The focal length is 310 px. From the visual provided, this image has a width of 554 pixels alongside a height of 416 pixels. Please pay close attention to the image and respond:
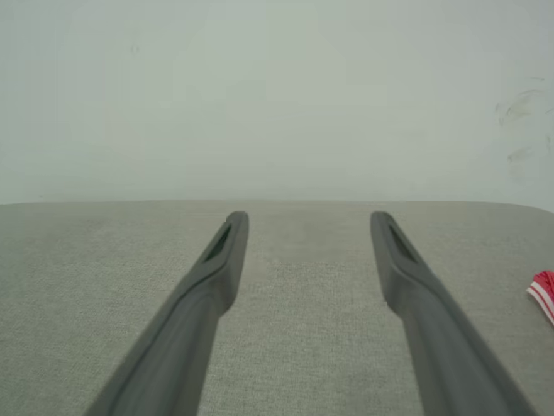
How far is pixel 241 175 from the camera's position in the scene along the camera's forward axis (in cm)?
69.0

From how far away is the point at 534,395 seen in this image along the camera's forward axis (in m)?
0.190

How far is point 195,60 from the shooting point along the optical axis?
61.0 cm

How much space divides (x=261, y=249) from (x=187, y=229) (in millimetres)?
127

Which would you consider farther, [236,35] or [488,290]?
[236,35]

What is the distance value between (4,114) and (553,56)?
1.153 metres

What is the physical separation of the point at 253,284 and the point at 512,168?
580 millimetres

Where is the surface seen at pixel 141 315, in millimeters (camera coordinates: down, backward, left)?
(98, -291, 123)

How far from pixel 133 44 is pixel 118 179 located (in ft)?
0.996

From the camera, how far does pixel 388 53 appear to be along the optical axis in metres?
0.536

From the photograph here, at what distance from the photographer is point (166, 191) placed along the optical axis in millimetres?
744

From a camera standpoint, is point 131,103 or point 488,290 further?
point 131,103

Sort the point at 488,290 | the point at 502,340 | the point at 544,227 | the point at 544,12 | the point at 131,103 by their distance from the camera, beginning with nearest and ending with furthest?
the point at 502,340 → the point at 488,290 → the point at 544,227 → the point at 544,12 → the point at 131,103

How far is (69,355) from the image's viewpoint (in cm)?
26.1

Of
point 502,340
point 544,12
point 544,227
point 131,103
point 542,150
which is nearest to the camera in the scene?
point 502,340

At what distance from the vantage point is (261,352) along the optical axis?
0.244 metres

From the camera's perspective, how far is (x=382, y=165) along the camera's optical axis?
622 millimetres

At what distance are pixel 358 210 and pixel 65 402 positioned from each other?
1.224 feet

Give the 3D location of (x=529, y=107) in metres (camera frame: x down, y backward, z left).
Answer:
(-0.187, -0.523, -0.469)

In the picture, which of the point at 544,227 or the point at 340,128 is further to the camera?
the point at 340,128

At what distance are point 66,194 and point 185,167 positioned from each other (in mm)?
340

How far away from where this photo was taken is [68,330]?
28.5cm

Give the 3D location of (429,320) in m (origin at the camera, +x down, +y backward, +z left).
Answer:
(0.026, -0.069, -0.035)
